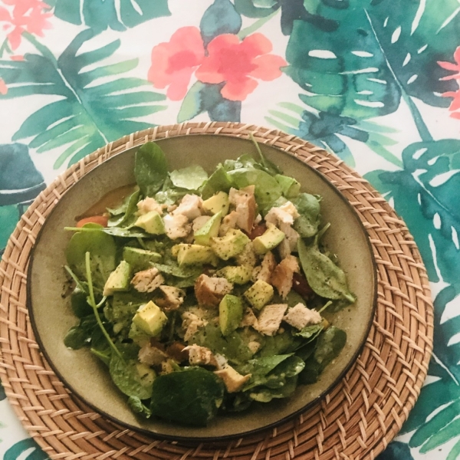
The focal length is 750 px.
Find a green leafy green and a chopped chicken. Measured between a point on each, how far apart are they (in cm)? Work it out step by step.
Green leafy green: pixel (187, 396), depth ≈ 53.7 cm
Chopped chicken: pixel (244, 206), depth ≈ 58.6 cm
Gap across the image ≈ 14.3 cm
Depth gap = 58.6 - 53.7 = 4.9 cm
Total distance = √(gap across the image² + depth gap²) = √(14.3² + 4.9²) = 15.1 cm
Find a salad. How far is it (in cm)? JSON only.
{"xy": [207, 287], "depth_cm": 56.7}
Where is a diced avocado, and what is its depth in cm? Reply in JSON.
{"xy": [195, 254], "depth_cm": 58.4}
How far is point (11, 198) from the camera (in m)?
0.678
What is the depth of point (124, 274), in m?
0.577
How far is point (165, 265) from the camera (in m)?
0.590
